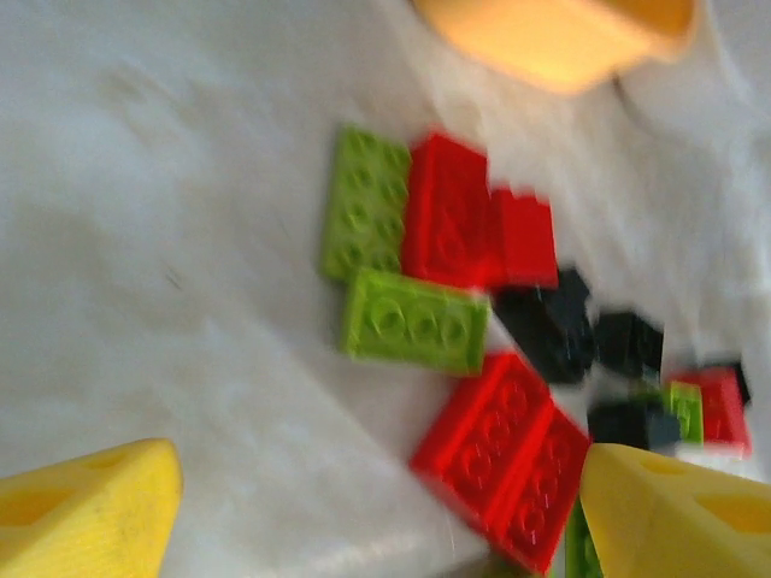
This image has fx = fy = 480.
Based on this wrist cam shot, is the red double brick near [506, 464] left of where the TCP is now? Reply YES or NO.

NO

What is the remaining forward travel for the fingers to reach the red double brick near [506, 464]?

It's 7.0 centimeters.

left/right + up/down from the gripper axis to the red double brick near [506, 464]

Shift 5.0 centimeters to the right and 7.2 centimeters down.

